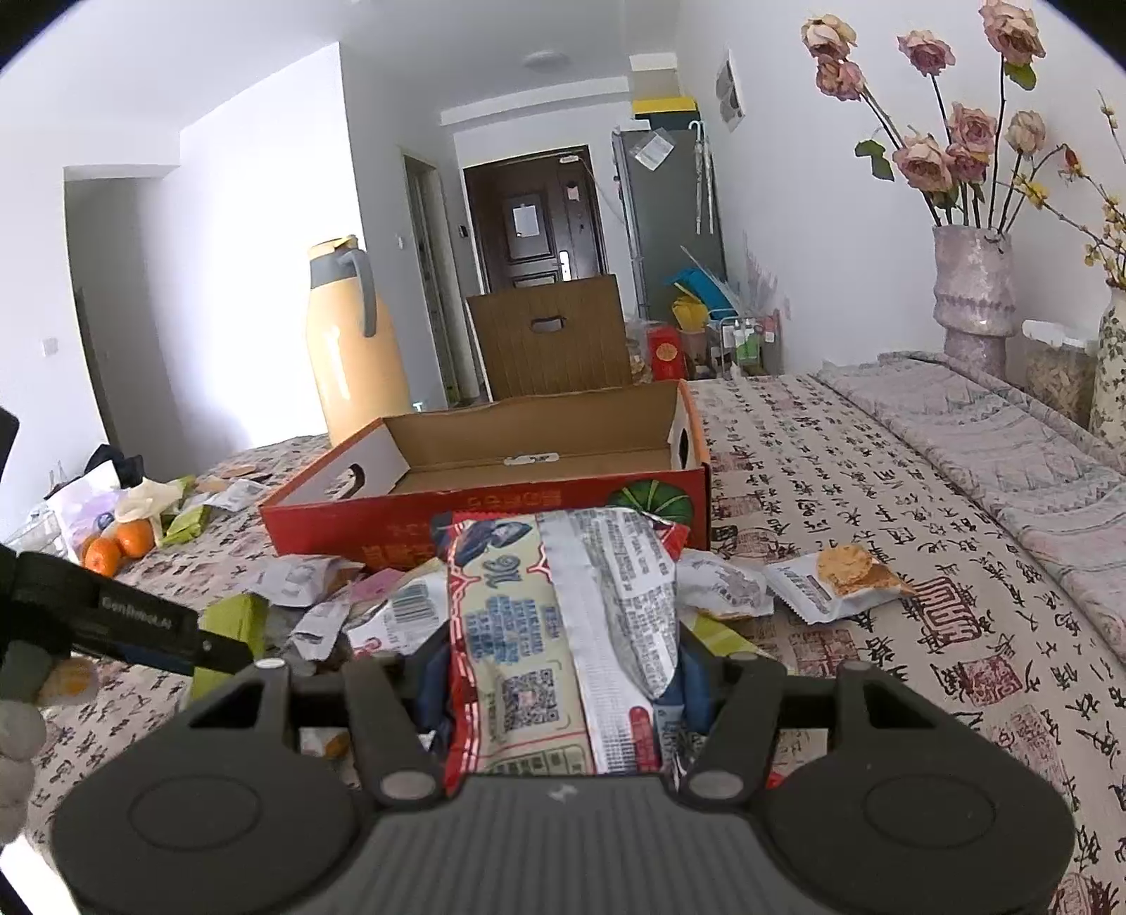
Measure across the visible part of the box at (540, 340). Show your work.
Real size ~ 37.4 cm
Edges: (480, 349), (624, 329)
Size in the image = sqrt((624 - 480)**2 + (349 - 329)**2) = 145 px
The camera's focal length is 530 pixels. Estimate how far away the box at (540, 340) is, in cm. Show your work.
Distance from the camera = focal length * real size / size in the image = 530 * 37.4 / 145 = 136.7 cm
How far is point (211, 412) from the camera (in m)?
3.035
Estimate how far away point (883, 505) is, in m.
0.352
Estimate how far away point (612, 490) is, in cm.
30.3
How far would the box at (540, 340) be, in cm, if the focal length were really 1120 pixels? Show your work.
Distance from the camera = focal length * real size / size in the image = 1120 * 37.4 / 145 = 288.9 cm
